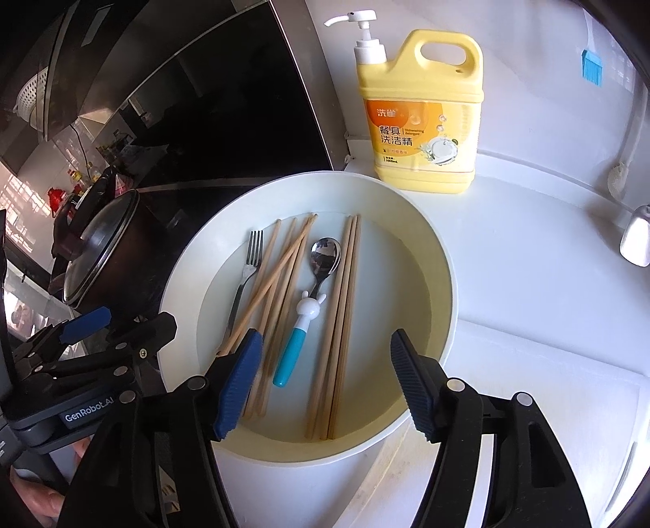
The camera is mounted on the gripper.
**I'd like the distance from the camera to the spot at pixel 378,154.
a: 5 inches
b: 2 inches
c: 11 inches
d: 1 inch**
c

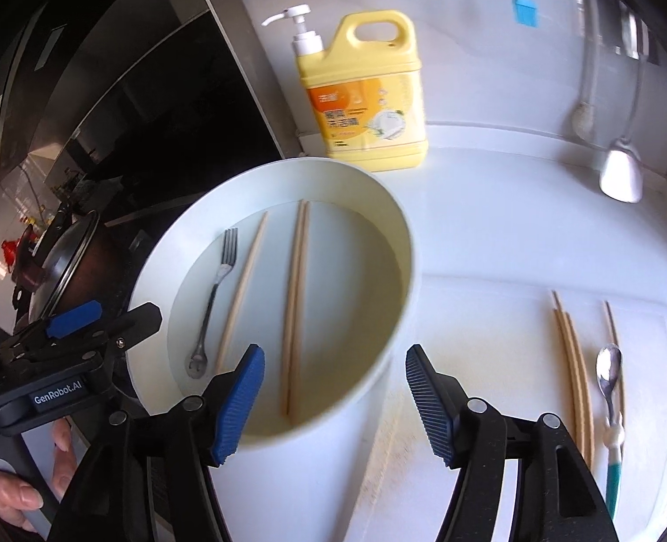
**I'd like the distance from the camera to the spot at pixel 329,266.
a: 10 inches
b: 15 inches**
a

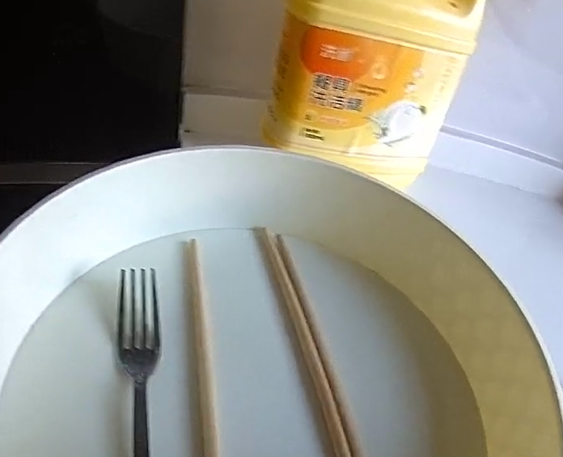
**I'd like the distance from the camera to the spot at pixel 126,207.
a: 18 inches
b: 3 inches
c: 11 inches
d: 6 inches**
c

